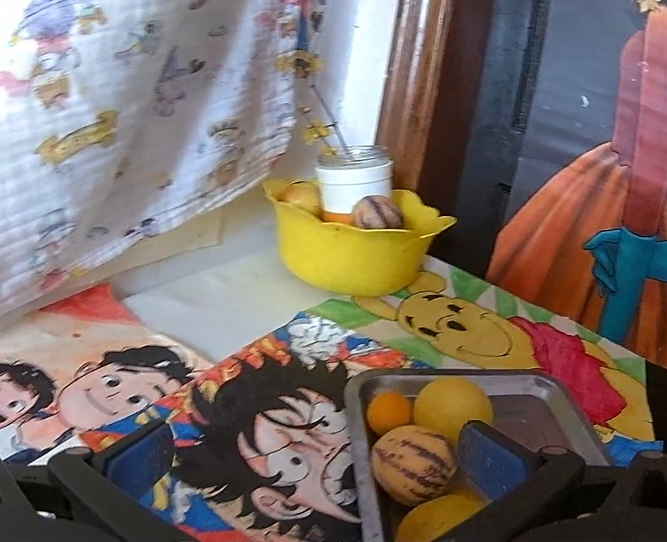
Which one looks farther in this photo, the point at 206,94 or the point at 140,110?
the point at 206,94

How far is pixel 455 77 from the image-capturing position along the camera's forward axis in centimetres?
63.7

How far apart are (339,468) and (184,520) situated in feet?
0.36

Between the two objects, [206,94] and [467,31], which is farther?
[467,31]

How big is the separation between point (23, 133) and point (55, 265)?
0.12 metres

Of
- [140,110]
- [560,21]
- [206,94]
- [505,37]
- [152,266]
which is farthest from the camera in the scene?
[505,37]

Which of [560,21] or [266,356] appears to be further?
[560,21]

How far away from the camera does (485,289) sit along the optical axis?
58.8 centimetres

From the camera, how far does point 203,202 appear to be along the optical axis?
1.480 feet

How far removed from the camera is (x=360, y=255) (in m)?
0.46

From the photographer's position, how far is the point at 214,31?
1.279 ft

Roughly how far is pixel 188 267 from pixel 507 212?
575 millimetres

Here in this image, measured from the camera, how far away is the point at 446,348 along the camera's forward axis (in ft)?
1.44

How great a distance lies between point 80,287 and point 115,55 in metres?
0.21

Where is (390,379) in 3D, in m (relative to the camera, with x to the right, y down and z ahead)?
(0.048, 0.089, 0.363)

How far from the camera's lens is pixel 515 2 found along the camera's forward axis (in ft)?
2.15

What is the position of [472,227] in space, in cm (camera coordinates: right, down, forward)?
(26.4, -8.5, 82.4)

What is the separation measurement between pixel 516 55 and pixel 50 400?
836 mm

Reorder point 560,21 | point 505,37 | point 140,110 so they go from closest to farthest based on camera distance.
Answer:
point 140,110 → point 560,21 → point 505,37

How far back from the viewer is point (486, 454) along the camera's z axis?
11.7 centimetres

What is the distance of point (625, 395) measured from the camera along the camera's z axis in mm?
411

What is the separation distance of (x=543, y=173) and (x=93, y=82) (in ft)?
2.33

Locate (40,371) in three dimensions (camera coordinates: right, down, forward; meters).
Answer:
(-0.236, 0.076, 0.297)
